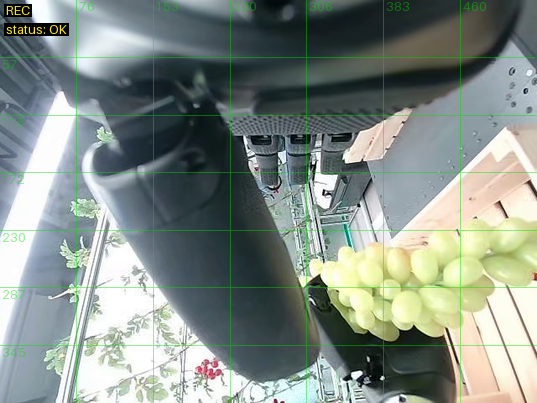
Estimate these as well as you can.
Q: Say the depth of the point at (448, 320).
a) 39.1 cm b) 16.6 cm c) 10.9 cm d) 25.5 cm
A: b) 16.6 cm
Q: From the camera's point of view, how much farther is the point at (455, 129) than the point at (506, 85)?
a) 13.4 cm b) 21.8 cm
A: a) 13.4 cm
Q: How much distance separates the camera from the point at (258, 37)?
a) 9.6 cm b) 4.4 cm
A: b) 4.4 cm
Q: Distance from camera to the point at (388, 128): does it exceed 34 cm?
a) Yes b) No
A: a) Yes
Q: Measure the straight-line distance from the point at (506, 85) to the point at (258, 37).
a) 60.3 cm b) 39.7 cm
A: a) 60.3 cm
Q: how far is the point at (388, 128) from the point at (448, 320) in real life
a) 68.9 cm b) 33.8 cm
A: a) 68.9 cm
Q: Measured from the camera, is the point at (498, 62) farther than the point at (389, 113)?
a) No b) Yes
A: b) Yes
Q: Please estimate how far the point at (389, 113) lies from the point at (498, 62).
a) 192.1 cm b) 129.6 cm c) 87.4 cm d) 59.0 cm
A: d) 59.0 cm
